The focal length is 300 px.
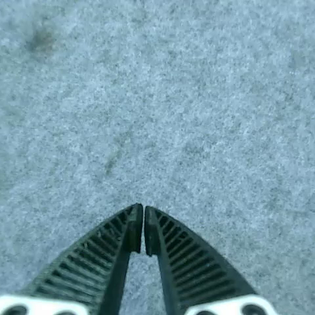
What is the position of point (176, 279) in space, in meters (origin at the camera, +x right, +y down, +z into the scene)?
(0.006, 0.036, 0.088)

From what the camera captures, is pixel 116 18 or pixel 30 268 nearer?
pixel 30 268

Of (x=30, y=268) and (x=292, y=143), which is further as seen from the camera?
(x=292, y=143)

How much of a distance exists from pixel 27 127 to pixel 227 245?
116 mm

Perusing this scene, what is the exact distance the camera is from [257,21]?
0.573 feet

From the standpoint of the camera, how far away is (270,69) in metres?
0.17

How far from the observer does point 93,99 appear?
0.16m

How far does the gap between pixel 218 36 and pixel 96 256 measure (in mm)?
139

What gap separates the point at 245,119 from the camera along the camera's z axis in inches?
6.28

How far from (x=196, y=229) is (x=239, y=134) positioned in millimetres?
55

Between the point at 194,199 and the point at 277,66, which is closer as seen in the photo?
the point at 194,199

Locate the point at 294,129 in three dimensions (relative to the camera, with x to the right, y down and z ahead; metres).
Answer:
(0.075, -0.015, 0.159)

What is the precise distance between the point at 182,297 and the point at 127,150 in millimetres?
86

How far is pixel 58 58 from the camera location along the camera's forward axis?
16.3 cm

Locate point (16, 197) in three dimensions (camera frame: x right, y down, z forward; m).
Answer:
(-0.067, 0.019, 0.144)

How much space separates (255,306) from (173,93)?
0.12m

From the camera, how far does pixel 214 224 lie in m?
0.14

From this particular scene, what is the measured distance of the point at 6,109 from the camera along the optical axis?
15.4 cm

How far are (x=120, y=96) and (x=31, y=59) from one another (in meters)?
0.05

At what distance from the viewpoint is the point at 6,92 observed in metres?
0.16

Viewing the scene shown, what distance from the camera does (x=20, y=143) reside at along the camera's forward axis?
0.15 meters
